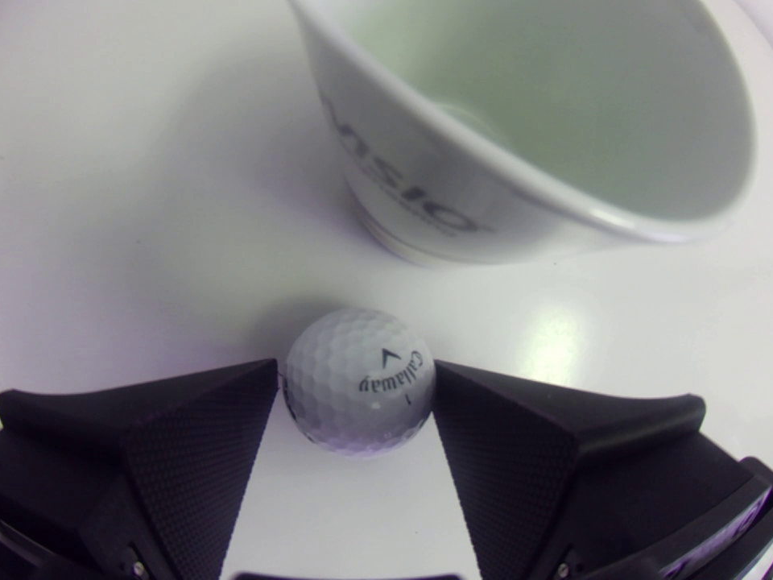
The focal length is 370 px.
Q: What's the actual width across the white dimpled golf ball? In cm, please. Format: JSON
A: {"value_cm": 4.4}
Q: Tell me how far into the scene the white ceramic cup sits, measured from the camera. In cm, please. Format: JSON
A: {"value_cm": 10.0}
